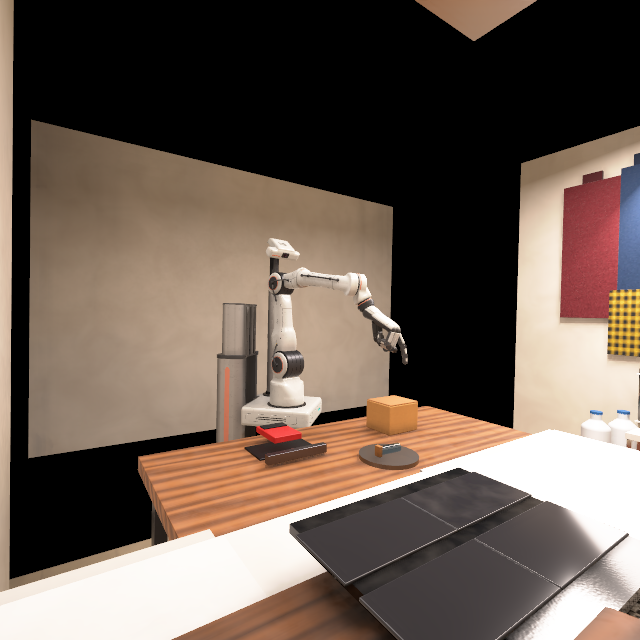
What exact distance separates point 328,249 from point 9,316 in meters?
3.450

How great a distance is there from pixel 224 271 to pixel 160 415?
4.948 feet

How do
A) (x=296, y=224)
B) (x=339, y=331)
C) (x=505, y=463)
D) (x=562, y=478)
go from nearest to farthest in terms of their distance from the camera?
1. (x=562, y=478)
2. (x=505, y=463)
3. (x=296, y=224)
4. (x=339, y=331)

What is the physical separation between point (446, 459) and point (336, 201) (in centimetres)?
397.2

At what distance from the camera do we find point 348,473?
3.199 ft

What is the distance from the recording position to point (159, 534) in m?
1.031

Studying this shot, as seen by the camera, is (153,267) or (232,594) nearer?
(232,594)

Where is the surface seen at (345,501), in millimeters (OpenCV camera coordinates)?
(46, 329, 687)

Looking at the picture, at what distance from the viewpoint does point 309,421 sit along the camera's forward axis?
1557 mm

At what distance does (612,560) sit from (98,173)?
3.859 m

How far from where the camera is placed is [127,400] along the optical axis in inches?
133.06

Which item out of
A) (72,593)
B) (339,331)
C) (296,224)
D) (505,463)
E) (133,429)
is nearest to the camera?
(72,593)

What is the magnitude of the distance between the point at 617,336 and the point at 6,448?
3.791 meters

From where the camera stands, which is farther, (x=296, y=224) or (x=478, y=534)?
(x=296, y=224)

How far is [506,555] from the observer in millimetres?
428

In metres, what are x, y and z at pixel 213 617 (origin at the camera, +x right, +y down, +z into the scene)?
(-0.118, 0.330, 0.421)

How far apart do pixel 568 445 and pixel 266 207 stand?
365.6cm

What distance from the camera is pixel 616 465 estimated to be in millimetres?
884

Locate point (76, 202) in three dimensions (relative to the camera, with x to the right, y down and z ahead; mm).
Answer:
(-2009, -969, 3130)

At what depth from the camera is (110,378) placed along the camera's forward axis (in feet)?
10.829

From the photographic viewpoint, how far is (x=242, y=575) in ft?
1.603

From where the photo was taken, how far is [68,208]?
3.100 meters

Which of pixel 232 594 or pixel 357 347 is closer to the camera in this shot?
pixel 232 594
